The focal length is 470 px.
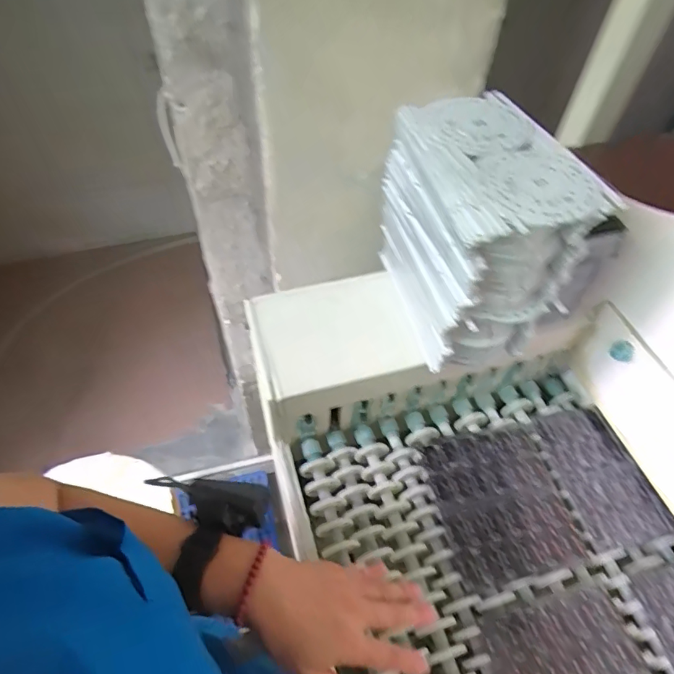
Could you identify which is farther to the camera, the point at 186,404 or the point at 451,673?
the point at 186,404

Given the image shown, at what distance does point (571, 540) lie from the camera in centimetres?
52.0

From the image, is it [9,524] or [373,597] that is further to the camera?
[373,597]

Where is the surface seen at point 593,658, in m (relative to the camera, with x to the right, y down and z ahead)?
(0.247, 0.309, 0.454)

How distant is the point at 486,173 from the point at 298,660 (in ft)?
1.382

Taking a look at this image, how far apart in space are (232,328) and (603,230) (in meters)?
0.779

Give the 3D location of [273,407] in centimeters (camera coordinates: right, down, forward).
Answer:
(-7.1, 7.7, 52.0)

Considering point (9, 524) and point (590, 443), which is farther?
point (590, 443)

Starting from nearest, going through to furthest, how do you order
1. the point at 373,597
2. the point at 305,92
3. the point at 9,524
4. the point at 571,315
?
the point at 9,524 → the point at 373,597 → the point at 571,315 → the point at 305,92

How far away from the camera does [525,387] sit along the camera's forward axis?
658 mm

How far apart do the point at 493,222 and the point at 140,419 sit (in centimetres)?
211.7

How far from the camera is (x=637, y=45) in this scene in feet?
1.689

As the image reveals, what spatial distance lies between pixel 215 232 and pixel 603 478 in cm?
74.0

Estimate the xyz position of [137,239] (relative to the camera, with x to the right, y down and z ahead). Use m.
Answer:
(-1.131, -0.552, 2.675)

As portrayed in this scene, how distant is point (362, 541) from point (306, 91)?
58.2 cm

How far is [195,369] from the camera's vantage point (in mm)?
2034

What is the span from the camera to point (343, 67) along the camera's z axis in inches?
25.10

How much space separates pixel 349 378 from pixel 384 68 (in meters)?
0.456

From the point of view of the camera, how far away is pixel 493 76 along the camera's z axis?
69.1cm

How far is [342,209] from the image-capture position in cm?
91.6

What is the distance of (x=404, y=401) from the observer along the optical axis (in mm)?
606

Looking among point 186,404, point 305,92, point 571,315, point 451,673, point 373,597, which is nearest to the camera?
point 373,597

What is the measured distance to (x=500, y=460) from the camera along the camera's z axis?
1.888 ft
